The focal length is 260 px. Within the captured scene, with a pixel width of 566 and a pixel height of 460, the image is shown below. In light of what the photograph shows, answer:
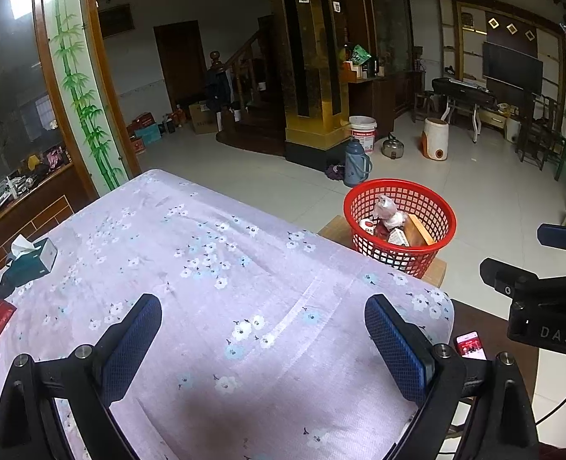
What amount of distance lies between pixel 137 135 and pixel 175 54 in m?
1.84

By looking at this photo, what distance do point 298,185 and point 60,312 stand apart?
1.91 metres

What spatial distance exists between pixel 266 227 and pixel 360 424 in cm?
34.1

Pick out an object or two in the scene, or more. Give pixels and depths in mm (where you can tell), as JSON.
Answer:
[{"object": "desk", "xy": [223, 246], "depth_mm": 432}, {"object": "tissue box", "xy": [33, 259]}]

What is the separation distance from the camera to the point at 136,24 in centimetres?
287.6

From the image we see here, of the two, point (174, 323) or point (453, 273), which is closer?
point (174, 323)

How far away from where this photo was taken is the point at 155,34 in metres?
3.26

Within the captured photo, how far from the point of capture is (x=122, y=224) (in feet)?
1.73

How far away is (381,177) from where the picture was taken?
2084 mm

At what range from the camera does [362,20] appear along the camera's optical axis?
2.03 meters

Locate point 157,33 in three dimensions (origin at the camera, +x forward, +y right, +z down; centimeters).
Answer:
(326.2, -224.6, -365.1)

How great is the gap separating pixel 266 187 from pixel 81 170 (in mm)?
1458

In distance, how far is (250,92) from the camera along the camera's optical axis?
3269 millimetres

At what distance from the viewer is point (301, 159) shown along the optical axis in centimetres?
232.8

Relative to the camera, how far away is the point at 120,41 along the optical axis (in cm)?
286.0

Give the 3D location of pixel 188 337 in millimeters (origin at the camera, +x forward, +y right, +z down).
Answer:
(297, -120, 141)

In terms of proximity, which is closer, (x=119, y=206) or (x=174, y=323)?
(x=174, y=323)

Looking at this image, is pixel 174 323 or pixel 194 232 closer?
pixel 174 323
